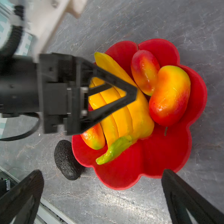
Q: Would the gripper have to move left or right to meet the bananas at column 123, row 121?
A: Right.
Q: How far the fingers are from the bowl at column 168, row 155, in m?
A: 0.128m.
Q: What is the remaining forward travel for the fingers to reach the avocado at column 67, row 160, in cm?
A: 13.3cm.
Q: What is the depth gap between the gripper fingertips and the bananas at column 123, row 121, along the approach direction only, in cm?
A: 12.3cm.
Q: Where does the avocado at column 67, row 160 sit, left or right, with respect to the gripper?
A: Left.
